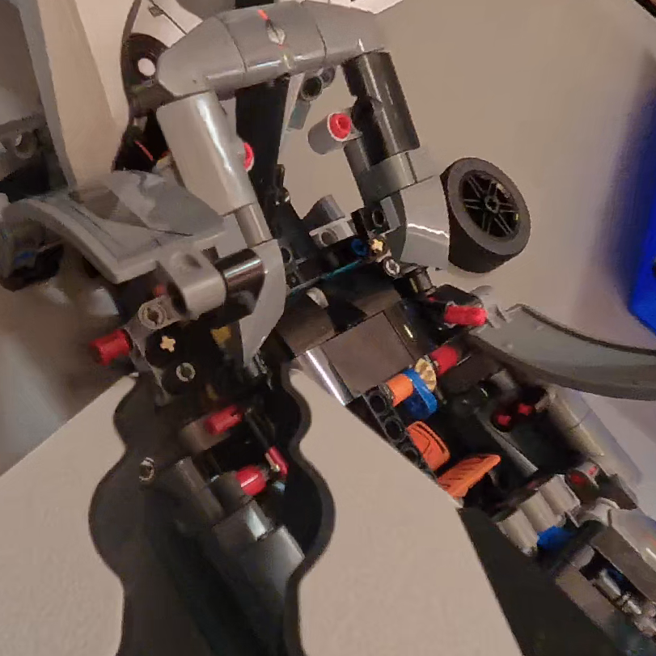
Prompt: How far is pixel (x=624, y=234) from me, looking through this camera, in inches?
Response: 13.7in

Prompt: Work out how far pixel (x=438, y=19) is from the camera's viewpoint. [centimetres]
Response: 33.4cm

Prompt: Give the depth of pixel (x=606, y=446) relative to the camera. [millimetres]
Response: 184mm

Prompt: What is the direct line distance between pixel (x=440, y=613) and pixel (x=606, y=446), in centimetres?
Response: 12.2cm

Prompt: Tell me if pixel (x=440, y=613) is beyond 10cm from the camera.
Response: no

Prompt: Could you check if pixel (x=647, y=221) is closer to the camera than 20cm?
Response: no

